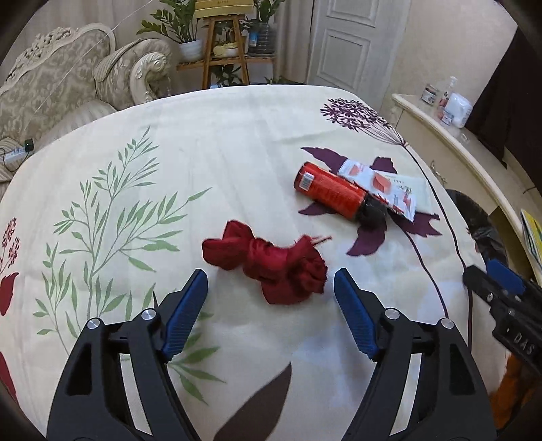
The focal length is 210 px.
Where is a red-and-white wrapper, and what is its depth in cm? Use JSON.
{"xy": [379, 187], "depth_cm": 14.5}
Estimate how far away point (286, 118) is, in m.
0.23
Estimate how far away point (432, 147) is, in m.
0.66
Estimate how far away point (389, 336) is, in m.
0.06
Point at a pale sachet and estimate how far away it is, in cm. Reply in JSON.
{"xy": [418, 192], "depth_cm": 15.4}
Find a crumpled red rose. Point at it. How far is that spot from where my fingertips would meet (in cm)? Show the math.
Where the fingertips would meet: pixel (271, 273), depth: about 13.1 cm
Crumpled red rose: pixel (271, 263), depth: about 9.9 cm
Forward = object depth - fingertip depth = 9.9 - 13.1 = -3.2 cm
Right of the fingertips: about 0.0 cm
Down from the fingertips: about -1.4 cm
Distance = sqrt(forward^2 + right^2 + down^2) = sqrt((-3.2)^2 + 0.0^2 + (-1.4)^2) = 3.5 cm
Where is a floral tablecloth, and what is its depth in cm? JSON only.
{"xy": [220, 142], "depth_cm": 19.5}
